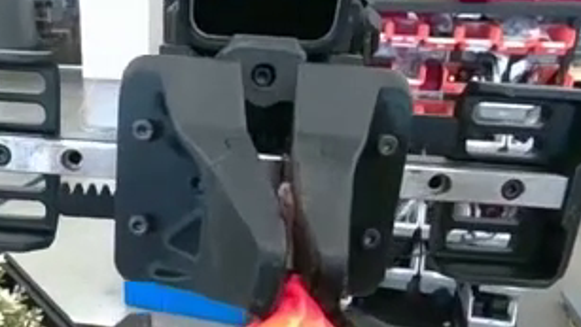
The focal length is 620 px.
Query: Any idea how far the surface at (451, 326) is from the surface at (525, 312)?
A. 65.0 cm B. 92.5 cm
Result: A
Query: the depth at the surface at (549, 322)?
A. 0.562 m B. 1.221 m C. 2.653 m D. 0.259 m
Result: C
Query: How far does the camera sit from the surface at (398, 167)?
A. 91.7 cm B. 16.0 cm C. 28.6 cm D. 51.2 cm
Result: B
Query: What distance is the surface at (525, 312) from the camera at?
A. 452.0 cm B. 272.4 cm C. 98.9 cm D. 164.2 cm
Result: B
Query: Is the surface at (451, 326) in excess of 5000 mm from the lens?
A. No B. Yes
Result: A
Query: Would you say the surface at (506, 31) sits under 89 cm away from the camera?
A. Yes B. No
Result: B
